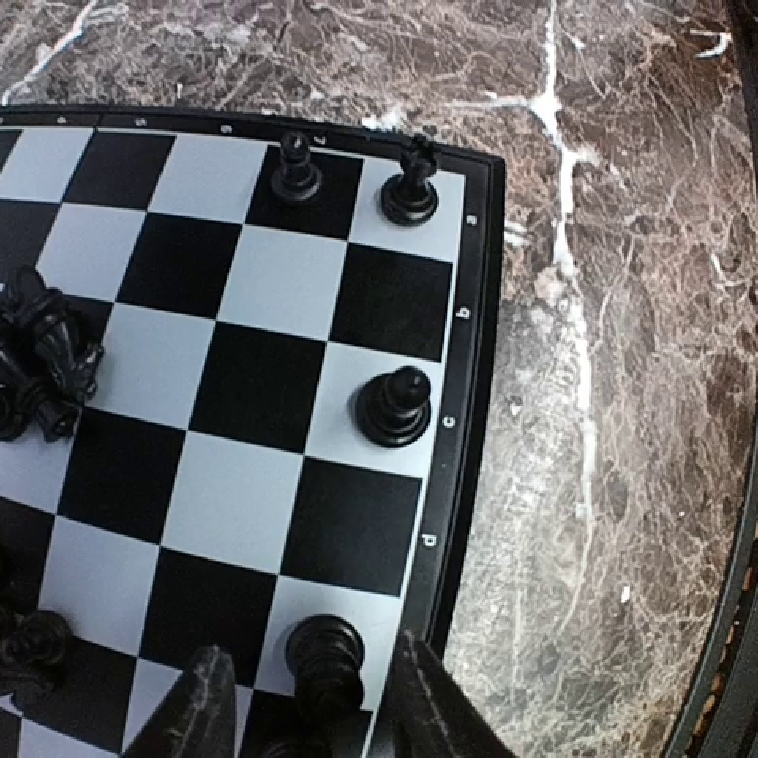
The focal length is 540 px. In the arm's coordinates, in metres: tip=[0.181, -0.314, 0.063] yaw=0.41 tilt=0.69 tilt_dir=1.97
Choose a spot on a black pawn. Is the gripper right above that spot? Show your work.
Black pawn: at (394, 401)
Spot straight below the gripper: (313, 636)
Error right in the image ≈ 0.021 m
Error up in the image ≈ 0.058 m
Image right, in the arm's axes = (cos(yaw), sin(yaw)) = (cos(0.41), sin(0.41)) = (0.917, 0.399)
Image up, in the arm's axes = (-sin(yaw), cos(yaw)) = (-0.399, 0.917)
Move = error right · image right + error up · image up = 0.021 · (0.917, 0.399) + 0.058 · (-0.399, 0.917) = (-0.004, 0.062) m
Goal = tip + move = (0.181, -0.314) + (-0.004, 0.062) = (0.177, -0.252) m
Distance to move = √((-0.004)² + 0.062²) = 0.062 m
Lined up (within 0.02 m)? 0.062 ≥ 0.02, so no
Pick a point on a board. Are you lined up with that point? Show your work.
Board: at (217, 506)
Spot straight below the gripper: (313, 636)
Error right in the image ≈ -0.024 m
Error up in the image ≈ 0.033 m
Image right, in the arm's axes = (cos(yaw), sin(yaw)) = (cos(0.41), sin(0.41)) = (0.917, 0.399)
Image up, in the arm's axes = (-sin(yaw), cos(yaw)) = (-0.399, 0.917)
Move = error right · image right + error up · image up = -0.024 · (0.917, 0.399) + 0.033 · (-0.399, 0.917) = (-0.035, 0.021) m
Goal = tip + move = (0.181, -0.314) + (-0.035, 0.021) = (0.146, -0.293) m
Distance to move = √((-0.035)² + 0.021²) = 0.041 m
Lined up (within 0.02 m)? 0.041 ≥ 0.02, so no
